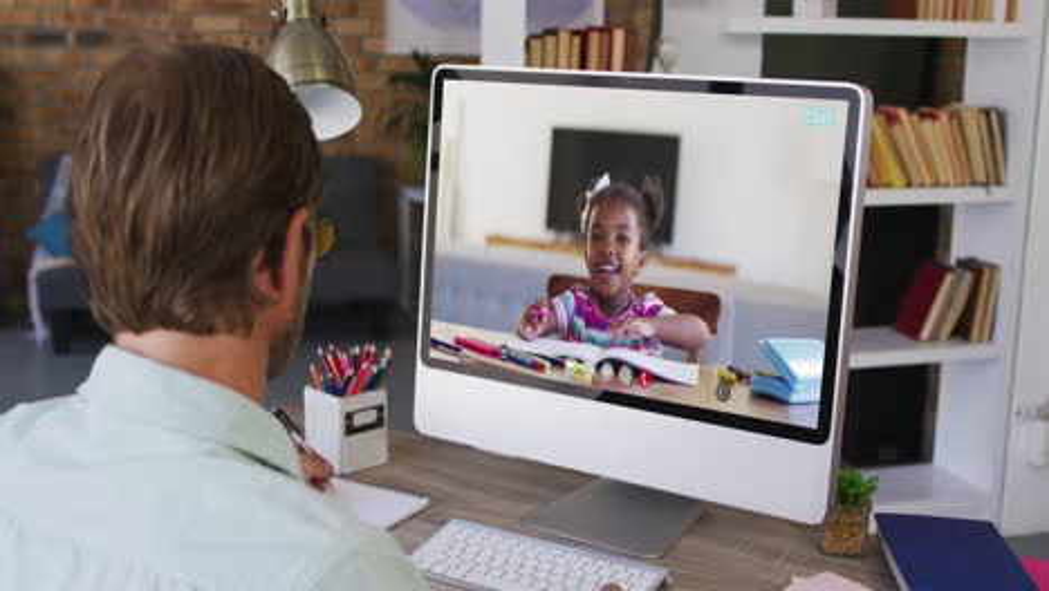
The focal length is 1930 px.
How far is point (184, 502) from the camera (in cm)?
145.0
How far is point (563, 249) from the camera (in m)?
2.070
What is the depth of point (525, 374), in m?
2.114
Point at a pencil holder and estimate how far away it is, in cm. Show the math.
Position in the image: (346, 428)
Endpoints: (303, 395), (386, 457)
Apparent size = √((386 − 303)² + (457 − 395)²) = 104 px
Real size ≈ 12.1 cm
Distance = focal length × real size ÷ apparent size = 1930 × 12.1 ÷ 104 = 224.5 cm
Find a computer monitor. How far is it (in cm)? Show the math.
Position in the image: (702, 274)
Endpoints: (505, 72), (796, 520)
Apparent size = √((796 − 505)² + (520 − 72)²) = 534 px
Real size ≈ 56.2 cm
Distance = focal length × real size ÷ apparent size = 1930 × 56.2 ÷ 534 = 203.1 cm
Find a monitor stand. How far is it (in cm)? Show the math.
Position in the image: (619, 518)
Endpoints: (525, 518), (695, 518)
Apparent size = 695 − 525 = 170 px
Real size ≈ 18.4 cm
Distance = focal length × real size ÷ apparent size = 1930 × 18.4 ÷ 170 = 208.9 cm
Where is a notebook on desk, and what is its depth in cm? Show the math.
Position in the image: (375, 502)
Endpoints: (326, 493), (420, 511)
Apparent size = √((420 − 326)² + (511 − 493)²) = 96 px
Real size ≈ 10.5 cm
Distance = focal length × real size ÷ apparent size = 1930 × 10.5 ÷ 96 = 211.1 cm
